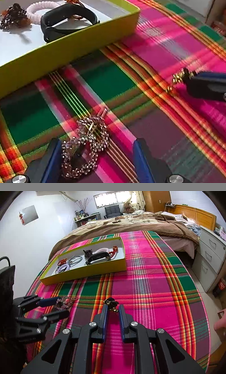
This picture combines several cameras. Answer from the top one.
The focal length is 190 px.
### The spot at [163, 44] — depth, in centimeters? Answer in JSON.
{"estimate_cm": 23}

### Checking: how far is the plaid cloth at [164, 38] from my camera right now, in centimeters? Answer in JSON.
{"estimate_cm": 24}

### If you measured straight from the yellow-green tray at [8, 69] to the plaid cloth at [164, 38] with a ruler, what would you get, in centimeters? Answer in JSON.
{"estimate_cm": 19}

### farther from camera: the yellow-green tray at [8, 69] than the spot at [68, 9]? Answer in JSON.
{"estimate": false}

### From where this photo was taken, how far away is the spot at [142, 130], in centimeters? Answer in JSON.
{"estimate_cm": 14}

